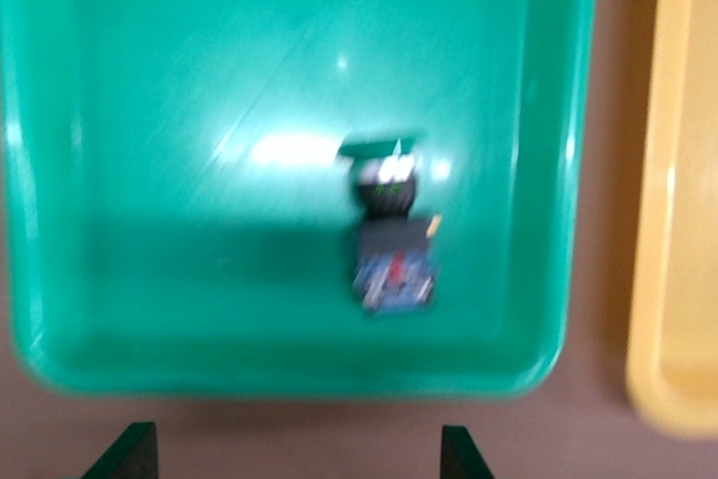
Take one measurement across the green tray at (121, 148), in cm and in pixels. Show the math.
True span ≈ 25.4 cm
Edge pixels: (4, 179), (577, 179)
Span in the image = 577 − 4 = 573 px
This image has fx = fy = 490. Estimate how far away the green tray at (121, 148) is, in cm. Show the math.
Distance = focal length × true span / span in the image = 490 × 25.4 / 573 = 21.7 cm
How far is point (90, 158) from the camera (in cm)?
23.0
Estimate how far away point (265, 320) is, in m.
0.24
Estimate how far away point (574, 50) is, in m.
0.21
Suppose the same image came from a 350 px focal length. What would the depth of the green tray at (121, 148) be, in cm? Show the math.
Distance = focal length × true span / span in the image = 350 × 25.4 / 573 = 15.5 cm
